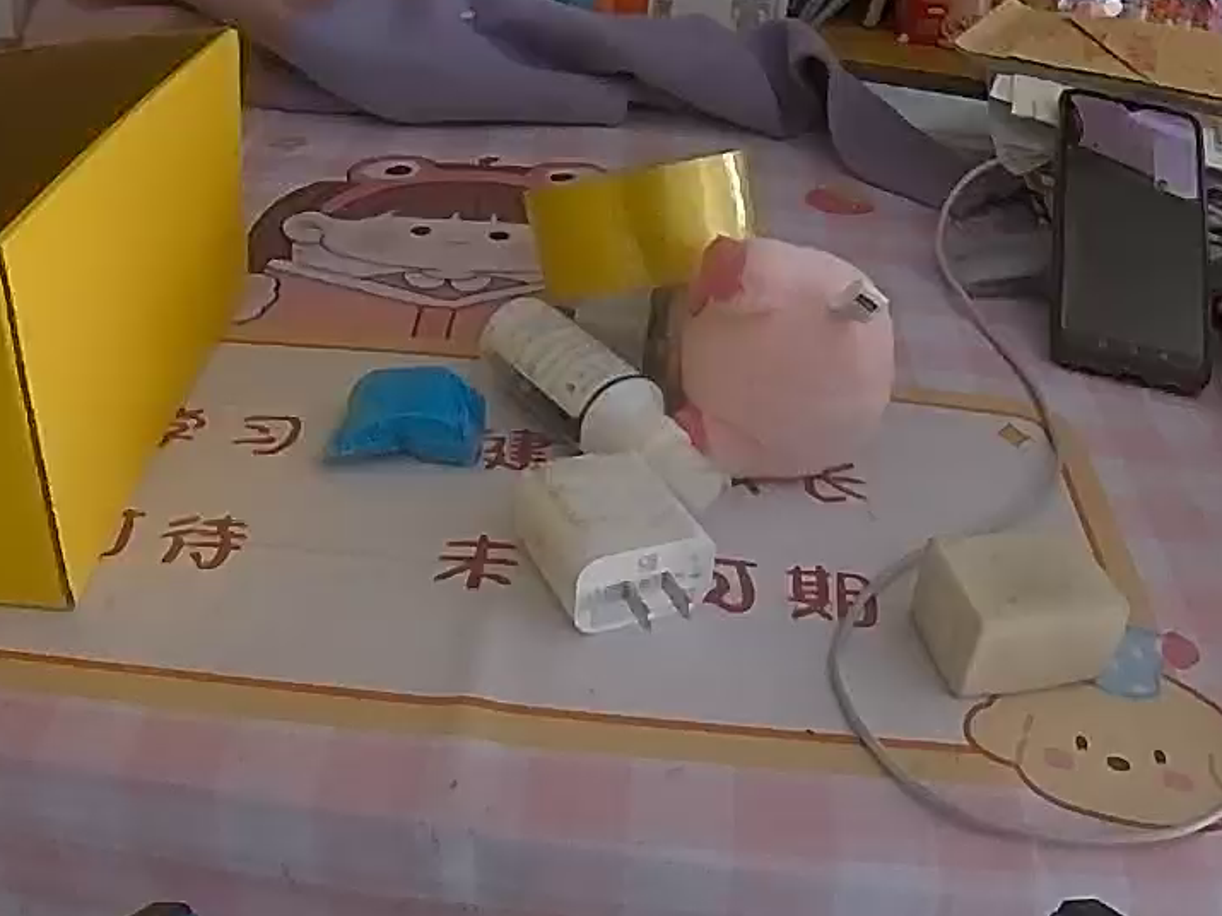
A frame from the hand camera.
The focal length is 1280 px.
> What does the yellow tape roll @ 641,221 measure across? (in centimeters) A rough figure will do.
~4 centimeters
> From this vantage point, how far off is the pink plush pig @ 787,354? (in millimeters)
~396 millimeters
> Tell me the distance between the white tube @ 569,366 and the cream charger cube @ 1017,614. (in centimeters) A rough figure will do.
~17 centimeters
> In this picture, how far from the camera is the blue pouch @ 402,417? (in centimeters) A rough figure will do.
~41 centimeters
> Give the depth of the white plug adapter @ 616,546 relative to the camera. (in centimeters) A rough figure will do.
~35 centimeters
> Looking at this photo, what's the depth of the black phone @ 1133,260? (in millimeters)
~528 millimeters
